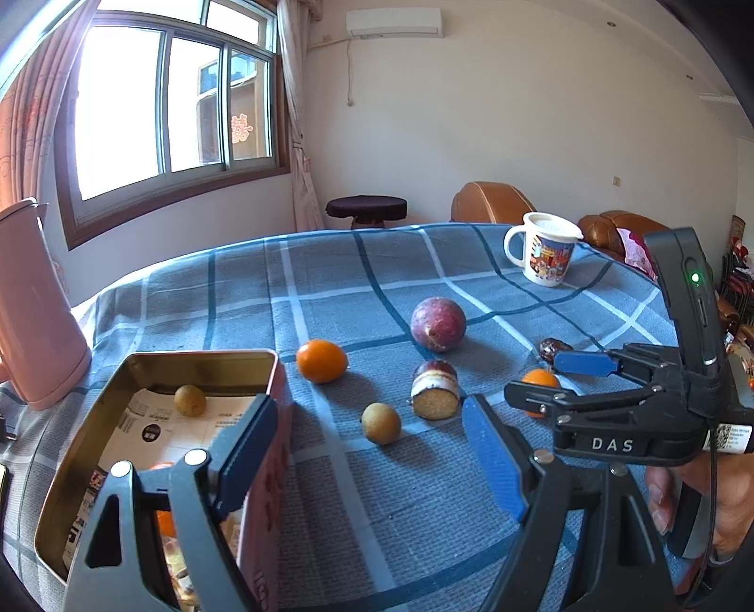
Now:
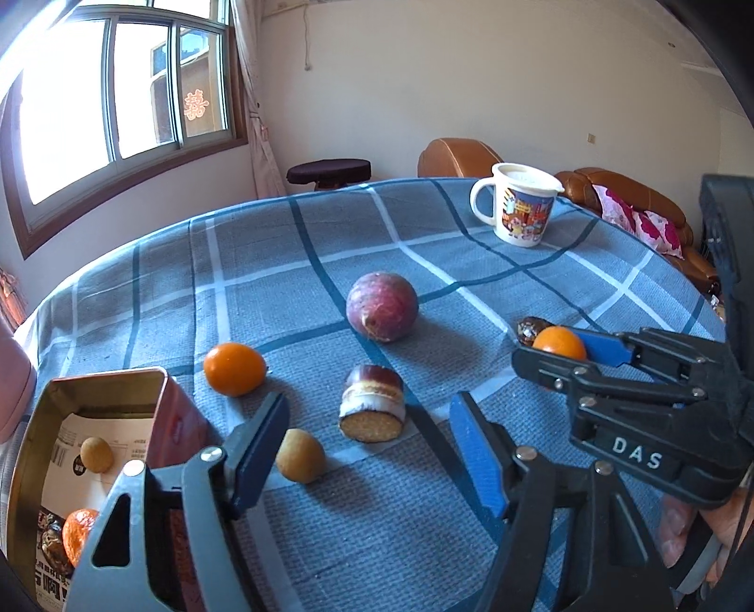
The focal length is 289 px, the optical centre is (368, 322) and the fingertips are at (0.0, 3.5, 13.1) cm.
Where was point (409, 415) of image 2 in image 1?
[459, 402]
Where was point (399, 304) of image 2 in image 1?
[454, 321]
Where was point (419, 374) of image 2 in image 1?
[465, 375]
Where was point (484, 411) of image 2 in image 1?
[506, 413]
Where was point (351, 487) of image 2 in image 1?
[418, 450]
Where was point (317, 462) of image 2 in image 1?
[395, 428]
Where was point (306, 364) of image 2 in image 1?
[377, 364]
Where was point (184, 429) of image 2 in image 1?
[285, 401]
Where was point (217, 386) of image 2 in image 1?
[307, 372]
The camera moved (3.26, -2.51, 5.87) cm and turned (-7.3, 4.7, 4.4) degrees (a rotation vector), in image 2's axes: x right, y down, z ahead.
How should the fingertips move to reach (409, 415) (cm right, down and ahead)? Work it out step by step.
In image 1: (459, 402)
Lens distortion: small
With the camera's turn undone = (459, 402) rotated by (7.3, -4.7, -4.4) degrees = (436, 356)
Shift in y = 356 - 415 = -59 px
Pixels from centre = 356 - 322 = 34 px
Depth = (focal length · move down - pixels from centre · move ahead) / shift = (289 · (-2.51) - 34 · 5.87) / (-59) = (-725.39 - 199.58) / (-59) = -924.97 / (-59) = 15.7 cm
Right of the camera ≈ 2.3 cm
Down from the camera ≈ 5.3 cm
Offset = (right, down, depth) - fingertips = (2.3, 5.3, 15.7) - (0.0, 3.5, 13.1) = (2.3, 1.8, 2.6) cm
Would the fingertips close on that exact spot? no
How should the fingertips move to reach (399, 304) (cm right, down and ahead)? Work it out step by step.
In image 1: (454, 321)
Lens distortion: too large to triangulate
Depth ≈ 19.0 cm
Right of the camera = (x - centre x) · depth / focal length = (399 - 368) · 19.0 / 289 = 2.0 cm
Down from the camera = (y - centre y) · depth / focal length = (304 - 322) · 19.0 / 289 = -1.2 cm
Offset = (right, down, depth) - fingertips = (2.0, -1.2, 19.0) - (0.0, 3.5, 13.1) = (2.0, -4.7, 5.9) cm
Would the fingertips close on that exact spot? no
